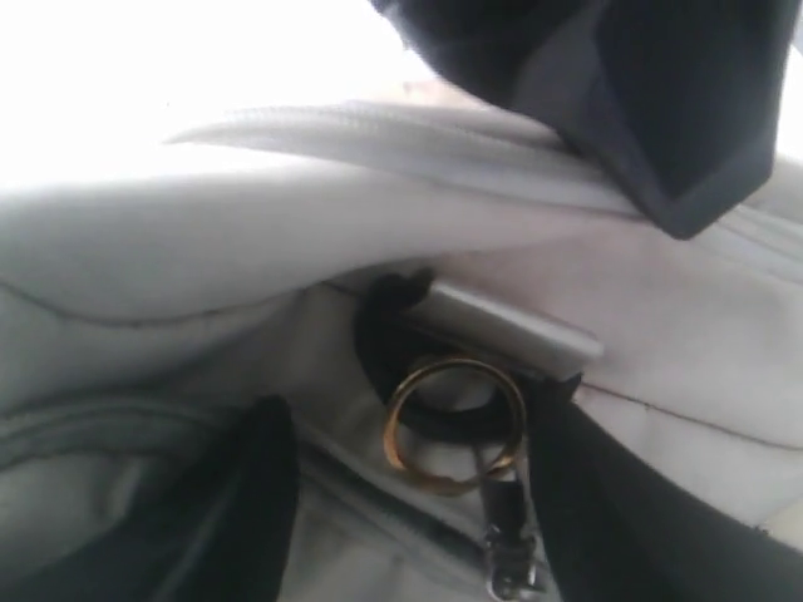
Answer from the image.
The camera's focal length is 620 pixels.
[INFO] sideways move to the bag at x=223, y=245: 0.027m to the left
